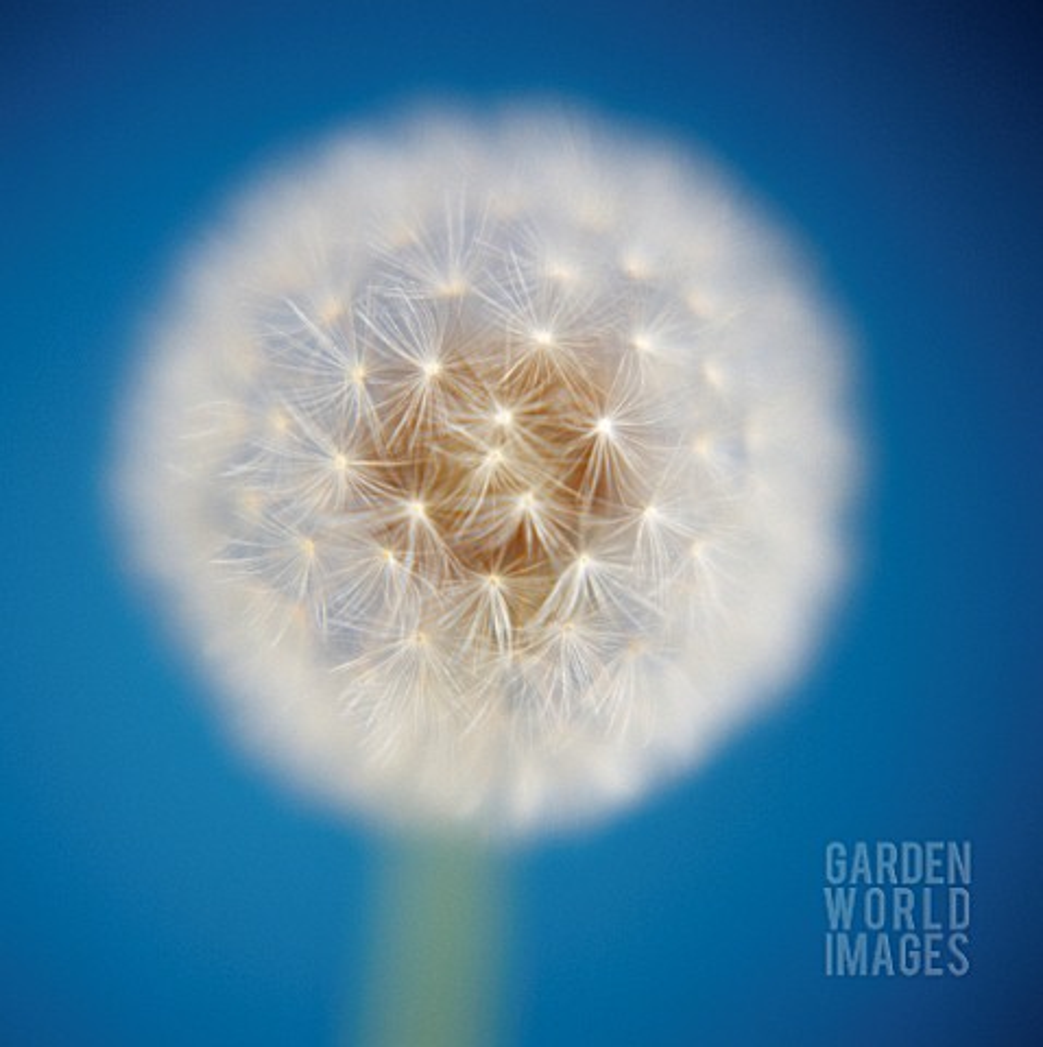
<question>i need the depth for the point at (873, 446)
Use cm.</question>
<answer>about 9.2 cm</answer>
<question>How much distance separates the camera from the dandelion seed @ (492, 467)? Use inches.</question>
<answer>about 3.0 in</answer>
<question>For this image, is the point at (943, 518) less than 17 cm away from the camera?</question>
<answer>yes</answer>
